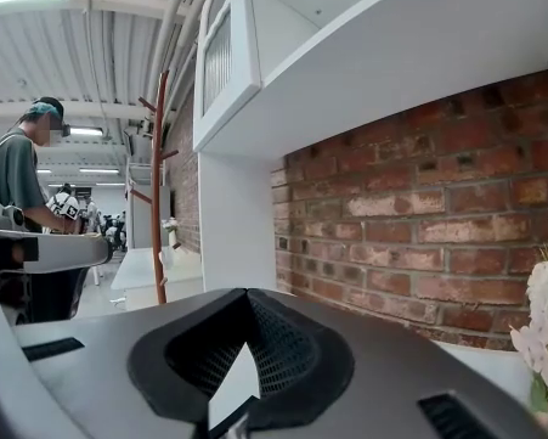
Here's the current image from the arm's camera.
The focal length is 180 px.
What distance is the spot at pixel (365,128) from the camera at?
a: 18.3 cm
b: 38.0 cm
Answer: b
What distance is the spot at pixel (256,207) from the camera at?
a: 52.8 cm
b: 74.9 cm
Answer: a
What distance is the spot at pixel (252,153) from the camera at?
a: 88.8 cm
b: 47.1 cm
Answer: b
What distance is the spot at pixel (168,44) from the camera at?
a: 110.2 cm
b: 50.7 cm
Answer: a
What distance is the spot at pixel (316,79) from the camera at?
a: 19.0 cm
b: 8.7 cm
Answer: a
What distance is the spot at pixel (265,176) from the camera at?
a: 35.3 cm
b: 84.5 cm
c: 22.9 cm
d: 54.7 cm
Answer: d
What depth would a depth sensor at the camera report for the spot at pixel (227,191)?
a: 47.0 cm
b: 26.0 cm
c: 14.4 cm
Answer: a
